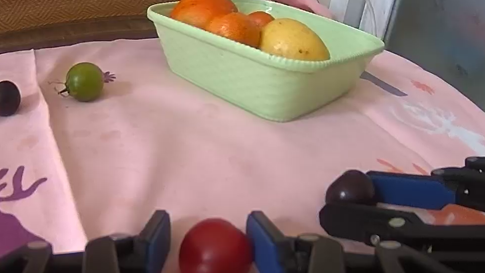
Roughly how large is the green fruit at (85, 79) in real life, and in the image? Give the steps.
Physical size ≈ 3.0 cm
Edges: (78, 101), (91, 62)
Size in the image = √((91 - 78)² + (101 - 62)²) = 41 px
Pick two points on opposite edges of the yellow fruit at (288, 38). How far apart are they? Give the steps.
Physical size ≈ 4.9 cm
Edges: (261, 32), (325, 46)
Size in the image = √((325 - 261)² + (46 - 32)²) = 66 px
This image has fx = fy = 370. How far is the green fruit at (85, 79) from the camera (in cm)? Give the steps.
Distance from the camera = focal length × physical size / size in the image = 370 × 3.0 / 41 = 27.1 cm
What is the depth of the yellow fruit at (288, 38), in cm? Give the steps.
Distance from the camera = focal length × physical size / size in the image = 370 × 4.9 / 66 = 27.5 cm
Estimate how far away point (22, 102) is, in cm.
24.4
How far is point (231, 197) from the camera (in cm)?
19.5
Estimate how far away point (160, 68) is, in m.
0.323
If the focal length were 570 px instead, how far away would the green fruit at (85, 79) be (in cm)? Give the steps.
Distance from the camera = focal length × physical size / size in the image = 570 × 3.0 / 41 = 41.7 cm
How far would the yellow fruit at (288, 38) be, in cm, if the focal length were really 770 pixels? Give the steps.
Distance from the camera = focal length × physical size / size in the image = 770 × 4.9 / 66 = 57.2 cm
